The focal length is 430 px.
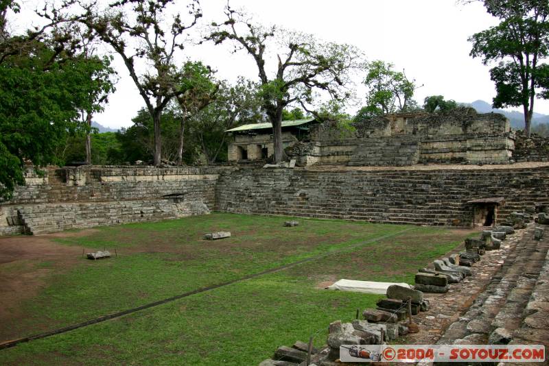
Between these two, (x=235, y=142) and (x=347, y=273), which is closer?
(x=347, y=273)

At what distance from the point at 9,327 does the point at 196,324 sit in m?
2.80

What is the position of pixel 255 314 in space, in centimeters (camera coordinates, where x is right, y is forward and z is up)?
(-29, 663, -204)

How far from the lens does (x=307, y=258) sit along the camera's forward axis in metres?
10.8

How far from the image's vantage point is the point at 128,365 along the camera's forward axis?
4.99 m

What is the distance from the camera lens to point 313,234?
1434 cm

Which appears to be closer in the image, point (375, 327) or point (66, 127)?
point (375, 327)

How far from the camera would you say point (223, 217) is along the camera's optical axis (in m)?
19.8

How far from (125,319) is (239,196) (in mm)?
16071

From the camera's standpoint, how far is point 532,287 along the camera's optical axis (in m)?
6.10

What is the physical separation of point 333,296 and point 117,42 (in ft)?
71.4

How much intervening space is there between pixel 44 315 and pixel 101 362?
7.84 ft

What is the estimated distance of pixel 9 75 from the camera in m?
8.63

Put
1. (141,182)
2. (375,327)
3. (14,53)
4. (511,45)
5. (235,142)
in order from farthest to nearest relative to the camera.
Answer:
(235,142)
(511,45)
(141,182)
(14,53)
(375,327)

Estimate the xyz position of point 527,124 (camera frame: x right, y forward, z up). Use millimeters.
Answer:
(17242, 29188, 4000)

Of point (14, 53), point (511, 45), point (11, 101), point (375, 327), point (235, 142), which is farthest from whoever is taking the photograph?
point (235, 142)

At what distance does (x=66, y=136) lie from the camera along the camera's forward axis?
31.4ft

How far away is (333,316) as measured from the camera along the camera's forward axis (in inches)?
251

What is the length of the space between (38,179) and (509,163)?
2193cm

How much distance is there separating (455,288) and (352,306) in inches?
77.8

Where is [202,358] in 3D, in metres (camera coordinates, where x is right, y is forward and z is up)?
(-0.87, 5.13, -2.10)

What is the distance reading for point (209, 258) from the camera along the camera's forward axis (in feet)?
36.5

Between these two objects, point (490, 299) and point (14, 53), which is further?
point (14, 53)
